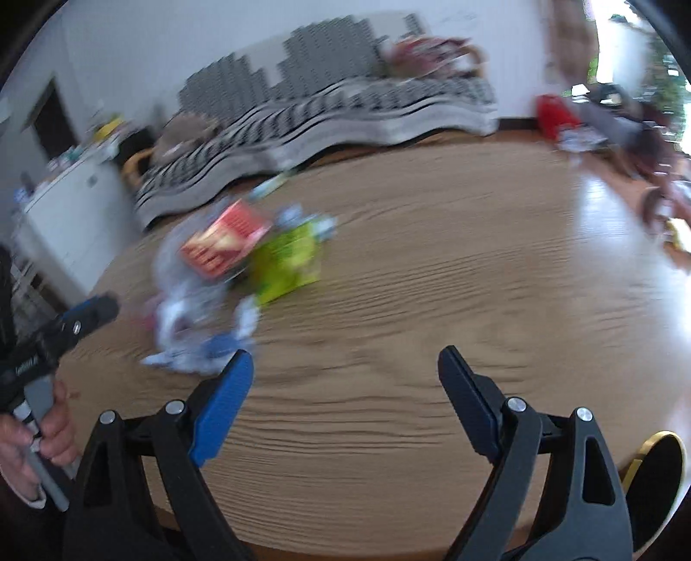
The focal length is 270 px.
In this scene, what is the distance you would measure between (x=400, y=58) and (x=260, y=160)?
2.775 feet

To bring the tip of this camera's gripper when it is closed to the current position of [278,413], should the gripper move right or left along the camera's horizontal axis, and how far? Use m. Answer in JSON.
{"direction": "left", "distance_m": 0.056}

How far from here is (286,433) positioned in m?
0.179

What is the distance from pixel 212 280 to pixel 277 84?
4.326 feet

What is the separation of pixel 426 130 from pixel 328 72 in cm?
67.7

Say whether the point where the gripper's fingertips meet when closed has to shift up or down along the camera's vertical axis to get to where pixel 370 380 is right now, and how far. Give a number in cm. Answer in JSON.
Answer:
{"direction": "down", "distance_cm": 3.9}

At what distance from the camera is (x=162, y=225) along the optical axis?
100.0cm

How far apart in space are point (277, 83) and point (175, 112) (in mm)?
646

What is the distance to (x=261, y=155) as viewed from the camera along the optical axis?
2.788ft

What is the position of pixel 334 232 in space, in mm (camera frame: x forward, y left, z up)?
(325, 15, 63)

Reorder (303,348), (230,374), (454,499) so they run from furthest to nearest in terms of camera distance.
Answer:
(303,348) > (454,499) > (230,374)

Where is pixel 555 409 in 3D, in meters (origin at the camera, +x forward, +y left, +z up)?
(0.133, -0.154, -0.094)

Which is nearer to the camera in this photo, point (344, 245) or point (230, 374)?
point (230, 374)

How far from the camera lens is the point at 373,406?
18.0 cm

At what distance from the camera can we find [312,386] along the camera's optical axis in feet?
0.662

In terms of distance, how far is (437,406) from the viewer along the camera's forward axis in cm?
16.7

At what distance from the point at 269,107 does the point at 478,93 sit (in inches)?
38.99

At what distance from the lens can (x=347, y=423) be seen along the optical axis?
176 millimetres

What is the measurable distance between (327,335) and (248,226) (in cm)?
15.9

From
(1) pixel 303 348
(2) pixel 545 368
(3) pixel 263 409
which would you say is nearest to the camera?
(2) pixel 545 368

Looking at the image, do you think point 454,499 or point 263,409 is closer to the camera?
point 454,499

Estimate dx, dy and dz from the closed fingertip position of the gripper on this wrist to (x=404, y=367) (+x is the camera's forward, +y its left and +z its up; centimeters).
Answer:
(6.5, -4.3, -2.9)

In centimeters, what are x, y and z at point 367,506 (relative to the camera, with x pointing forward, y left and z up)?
(13.0, -1.4, -15.1)

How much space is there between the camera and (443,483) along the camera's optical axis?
5.07 inches

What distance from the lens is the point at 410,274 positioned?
0.826 feet

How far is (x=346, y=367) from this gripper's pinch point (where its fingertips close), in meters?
0.083

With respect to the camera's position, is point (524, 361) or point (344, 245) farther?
point (344, 245)
